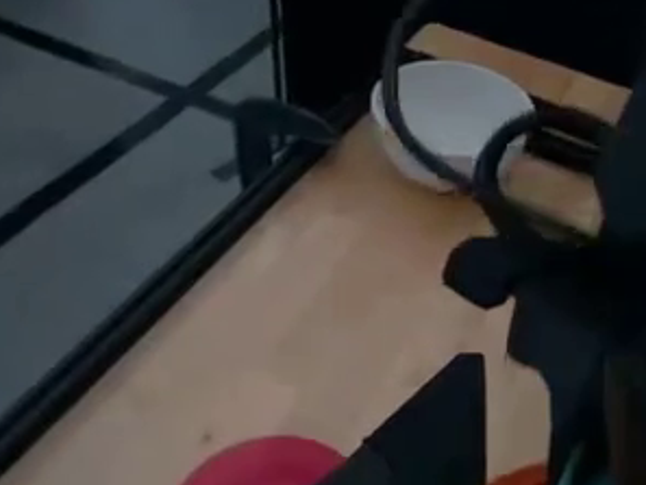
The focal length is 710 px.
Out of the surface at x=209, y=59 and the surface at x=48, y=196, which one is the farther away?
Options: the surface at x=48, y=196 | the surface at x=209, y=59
the surface at x=209, y=59
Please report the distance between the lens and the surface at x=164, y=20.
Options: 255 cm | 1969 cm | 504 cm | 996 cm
255 cm
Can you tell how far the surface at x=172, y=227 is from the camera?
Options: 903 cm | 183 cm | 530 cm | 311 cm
183 cm
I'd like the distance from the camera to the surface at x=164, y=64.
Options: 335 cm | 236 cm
236 cm
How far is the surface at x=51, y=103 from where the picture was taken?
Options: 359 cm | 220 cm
220 cm
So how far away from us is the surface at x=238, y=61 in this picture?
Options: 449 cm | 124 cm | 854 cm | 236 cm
236 cm
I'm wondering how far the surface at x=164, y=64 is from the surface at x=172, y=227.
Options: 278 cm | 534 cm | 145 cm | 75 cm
75 cm
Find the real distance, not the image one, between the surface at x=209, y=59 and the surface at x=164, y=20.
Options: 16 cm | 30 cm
30 cm
